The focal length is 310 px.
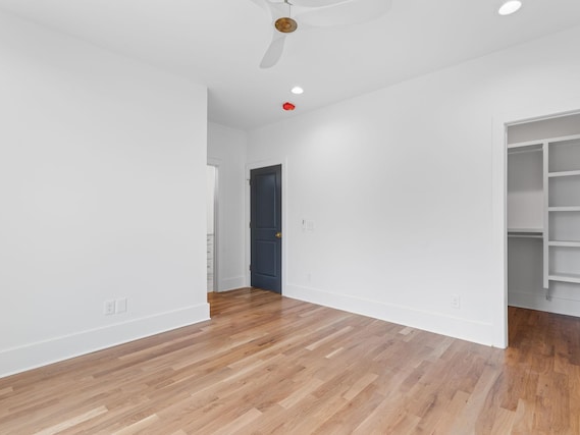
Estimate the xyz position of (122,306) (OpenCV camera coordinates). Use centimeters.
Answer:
(-164, 87, 310)

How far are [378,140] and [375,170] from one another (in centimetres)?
37

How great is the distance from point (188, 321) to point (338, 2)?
334 cm

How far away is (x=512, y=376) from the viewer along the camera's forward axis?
228 cm

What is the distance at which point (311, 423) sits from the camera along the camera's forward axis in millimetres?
1823

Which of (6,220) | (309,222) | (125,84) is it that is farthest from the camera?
(309,222)

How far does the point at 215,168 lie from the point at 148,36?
2591 millimetres

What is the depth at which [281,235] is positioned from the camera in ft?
16.2

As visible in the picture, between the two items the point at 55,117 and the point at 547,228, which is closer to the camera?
the point at 55,117

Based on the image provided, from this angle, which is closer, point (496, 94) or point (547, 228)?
point (496, 94)

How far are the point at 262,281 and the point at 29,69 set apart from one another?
3.91m

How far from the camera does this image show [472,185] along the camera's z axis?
9.69 ft

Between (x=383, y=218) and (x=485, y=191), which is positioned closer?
(x=485, y=191)

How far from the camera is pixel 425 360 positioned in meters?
2.60

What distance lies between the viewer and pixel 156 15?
2.46 metres

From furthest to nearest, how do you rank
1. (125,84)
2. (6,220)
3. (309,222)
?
(309,222), (125,84), (6,220)

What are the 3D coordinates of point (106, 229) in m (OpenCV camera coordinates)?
(-1.73, 0.12, 3.00)

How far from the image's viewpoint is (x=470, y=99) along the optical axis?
298 cm

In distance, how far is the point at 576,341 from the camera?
285 centimetres

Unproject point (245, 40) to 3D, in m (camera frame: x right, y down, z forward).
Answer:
(-0.39, -1.58, 2.75)

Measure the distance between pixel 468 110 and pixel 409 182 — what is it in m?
0.91

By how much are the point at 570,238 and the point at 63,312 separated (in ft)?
18.1

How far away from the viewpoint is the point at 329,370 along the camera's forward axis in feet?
8.05
